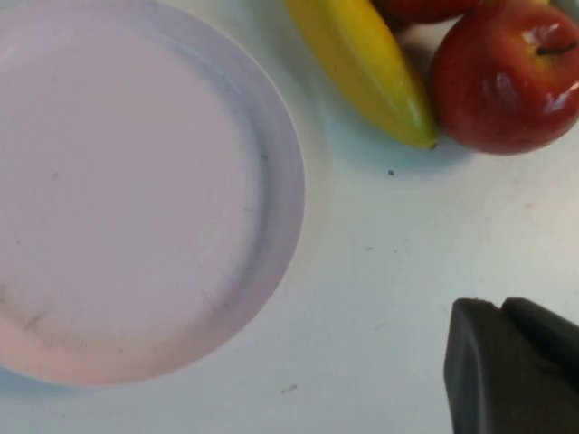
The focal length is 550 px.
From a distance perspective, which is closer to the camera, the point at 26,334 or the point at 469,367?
the point at 469,367

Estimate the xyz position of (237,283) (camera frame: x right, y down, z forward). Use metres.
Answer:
(-0.025, 0.028, 0.279)

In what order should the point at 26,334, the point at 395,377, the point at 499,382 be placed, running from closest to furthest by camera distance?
the point at 499,382 → the point at 26,334 → the point at 395,377

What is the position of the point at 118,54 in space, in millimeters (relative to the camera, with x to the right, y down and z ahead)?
(-86, -90, 284)

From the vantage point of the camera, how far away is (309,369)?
0.29 meters

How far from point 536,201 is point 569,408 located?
309mm

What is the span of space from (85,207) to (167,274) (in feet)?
0.17

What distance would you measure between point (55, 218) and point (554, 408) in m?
0.24

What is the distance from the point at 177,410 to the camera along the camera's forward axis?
26.7cm

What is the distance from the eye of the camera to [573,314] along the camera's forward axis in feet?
1.12

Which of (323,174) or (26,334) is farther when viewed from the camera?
(323,174)

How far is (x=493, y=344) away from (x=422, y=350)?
22.8 centimetres

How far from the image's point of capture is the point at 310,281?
0.30 m

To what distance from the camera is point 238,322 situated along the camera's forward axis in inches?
10.68

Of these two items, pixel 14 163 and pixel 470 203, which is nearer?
pixel 14 163

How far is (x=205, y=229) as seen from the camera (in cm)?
28.2

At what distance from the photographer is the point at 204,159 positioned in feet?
0.94

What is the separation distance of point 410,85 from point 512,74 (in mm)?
50

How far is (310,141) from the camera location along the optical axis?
0.31 metres

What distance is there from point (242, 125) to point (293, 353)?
125 mm

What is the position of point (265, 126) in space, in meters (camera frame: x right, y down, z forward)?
(-0.011, -0.056, 0.297)

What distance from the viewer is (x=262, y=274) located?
0.28m

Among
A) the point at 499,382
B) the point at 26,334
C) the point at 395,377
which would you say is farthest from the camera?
the point at 395,377
